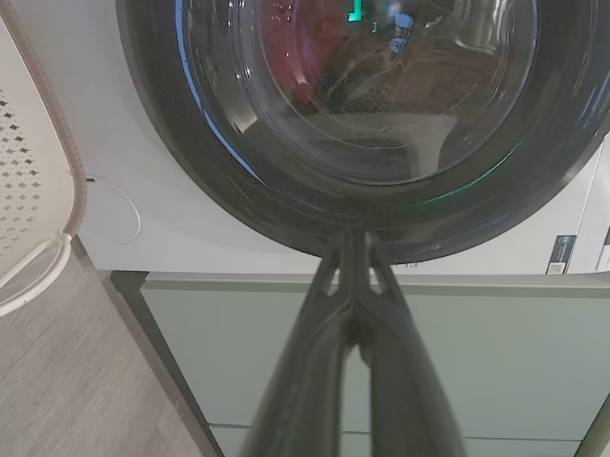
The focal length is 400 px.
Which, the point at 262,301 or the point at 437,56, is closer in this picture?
the point at 437,56

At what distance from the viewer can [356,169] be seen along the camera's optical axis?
18.55 inches

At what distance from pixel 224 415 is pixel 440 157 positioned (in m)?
0.716

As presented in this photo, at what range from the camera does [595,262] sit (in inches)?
18.73

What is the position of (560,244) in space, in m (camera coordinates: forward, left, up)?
(0.455, -0.316, -0.022)

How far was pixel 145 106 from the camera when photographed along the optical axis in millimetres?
426

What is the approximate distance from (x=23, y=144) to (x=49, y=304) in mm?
272

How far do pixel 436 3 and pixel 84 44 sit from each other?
37.1 centimetres

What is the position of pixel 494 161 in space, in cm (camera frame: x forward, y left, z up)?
(41.0, -20.8, 7.3)

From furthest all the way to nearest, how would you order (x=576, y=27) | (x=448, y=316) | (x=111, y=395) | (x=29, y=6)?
(x=111, y=395) → (x=448, y=316) → (x=29, y=6) → (x=576, y=27)

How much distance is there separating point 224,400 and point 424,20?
769 millimetres

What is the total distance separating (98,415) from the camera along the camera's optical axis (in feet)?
2.402

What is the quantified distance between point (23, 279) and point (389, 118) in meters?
0.393

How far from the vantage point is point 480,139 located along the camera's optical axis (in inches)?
16.02

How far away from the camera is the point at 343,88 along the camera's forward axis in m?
0.429

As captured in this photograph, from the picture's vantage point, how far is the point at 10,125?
437 millimetres

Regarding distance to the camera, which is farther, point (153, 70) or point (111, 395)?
point (111, 395)

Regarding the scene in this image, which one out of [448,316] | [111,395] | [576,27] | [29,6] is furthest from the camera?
[111,395]

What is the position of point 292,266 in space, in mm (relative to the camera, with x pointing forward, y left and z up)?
(564, 16, -53)

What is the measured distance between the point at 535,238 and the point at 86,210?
0.590 m

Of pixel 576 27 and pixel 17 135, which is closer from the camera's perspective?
pixel 576 27

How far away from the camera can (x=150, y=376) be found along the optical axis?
2.873ft

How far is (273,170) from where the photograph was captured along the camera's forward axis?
451mm
